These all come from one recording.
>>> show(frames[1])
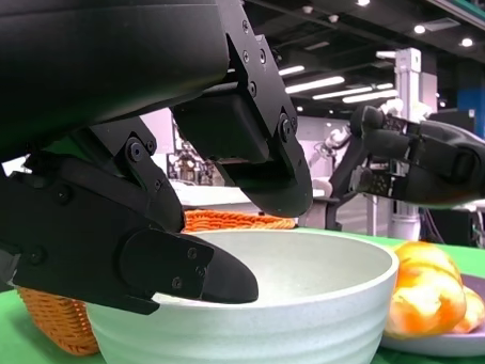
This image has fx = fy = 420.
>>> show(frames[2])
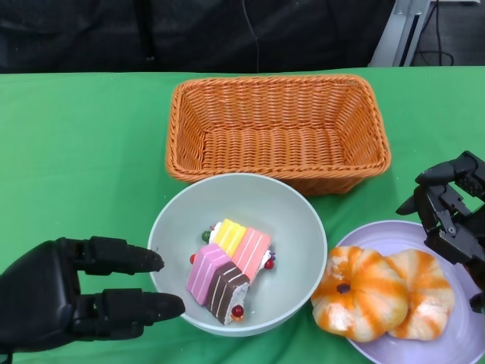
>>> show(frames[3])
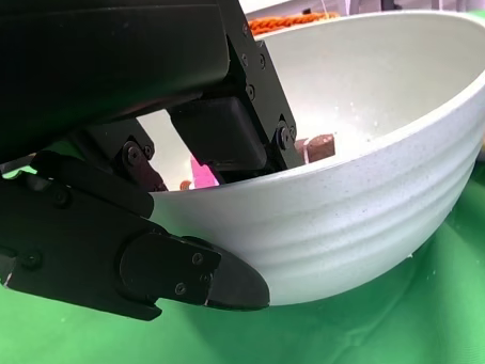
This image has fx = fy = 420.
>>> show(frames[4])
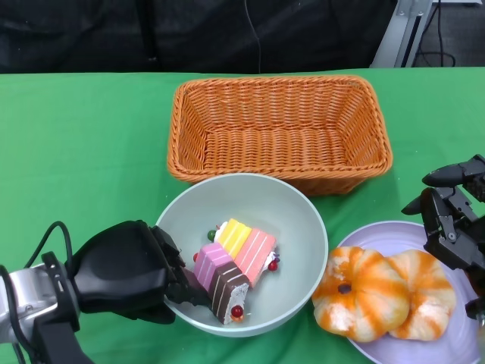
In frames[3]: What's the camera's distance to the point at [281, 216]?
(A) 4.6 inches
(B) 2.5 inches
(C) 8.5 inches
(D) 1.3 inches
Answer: (A)
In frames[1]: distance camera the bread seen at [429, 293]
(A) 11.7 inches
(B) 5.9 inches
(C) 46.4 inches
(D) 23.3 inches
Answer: (A)
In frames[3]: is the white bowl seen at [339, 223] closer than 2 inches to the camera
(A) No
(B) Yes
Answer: (A)
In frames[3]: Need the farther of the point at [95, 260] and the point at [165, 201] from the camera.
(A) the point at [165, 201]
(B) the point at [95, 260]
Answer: (A)
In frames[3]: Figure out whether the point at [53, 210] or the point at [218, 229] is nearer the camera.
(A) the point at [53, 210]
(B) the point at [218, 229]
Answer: (A)
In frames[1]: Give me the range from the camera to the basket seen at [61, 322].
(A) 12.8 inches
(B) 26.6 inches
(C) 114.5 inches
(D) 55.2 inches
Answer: (A)
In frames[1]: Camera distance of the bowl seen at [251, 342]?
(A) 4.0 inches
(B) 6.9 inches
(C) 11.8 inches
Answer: (B)
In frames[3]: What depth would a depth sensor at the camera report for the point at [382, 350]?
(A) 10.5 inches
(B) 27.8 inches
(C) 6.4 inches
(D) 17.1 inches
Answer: (C)
